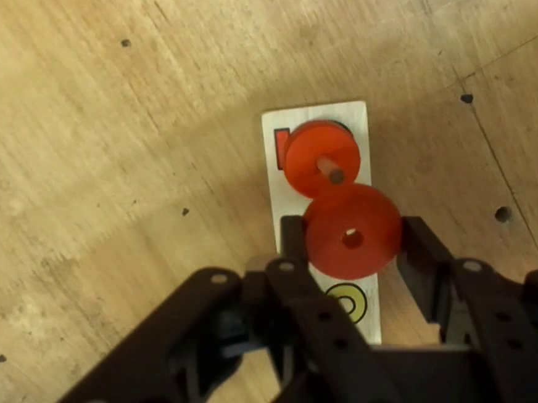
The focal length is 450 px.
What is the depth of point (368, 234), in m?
0.164
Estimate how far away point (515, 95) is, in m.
0.239
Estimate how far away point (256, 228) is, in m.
0.253
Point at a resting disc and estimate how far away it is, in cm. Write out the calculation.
Location: (306, 150)
Opposite edges: (284, 171), (355, 141)
Apparent size = √((355 - 284)² + (171 - 141)²) = 77 px
Physical size ≈ 3.8 cm
Distance = focal length · physical size / apparent size = 450 · 3.8 / 77 = 22.2 cm
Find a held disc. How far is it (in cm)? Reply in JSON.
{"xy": [358, 262], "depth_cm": 16.6}
